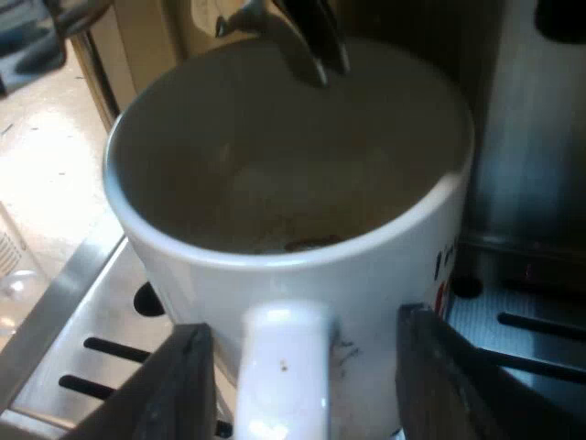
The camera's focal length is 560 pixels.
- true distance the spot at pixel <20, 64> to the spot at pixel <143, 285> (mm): 145
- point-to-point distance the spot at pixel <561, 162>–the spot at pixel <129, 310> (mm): 160
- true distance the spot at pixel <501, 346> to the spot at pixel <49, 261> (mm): 233
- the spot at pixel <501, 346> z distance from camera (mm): 189
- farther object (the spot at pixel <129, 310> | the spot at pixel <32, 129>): spot at pixel <32, 129>
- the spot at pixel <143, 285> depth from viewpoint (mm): 222
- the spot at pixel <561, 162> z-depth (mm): 178
